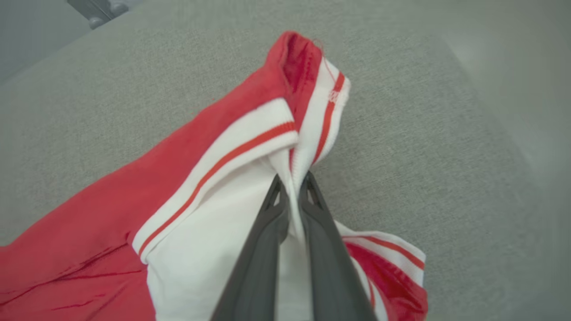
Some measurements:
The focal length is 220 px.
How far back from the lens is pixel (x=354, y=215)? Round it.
7 in
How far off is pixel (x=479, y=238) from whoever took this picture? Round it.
6 in
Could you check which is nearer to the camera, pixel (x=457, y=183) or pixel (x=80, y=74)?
pixel (x=457, y=183)
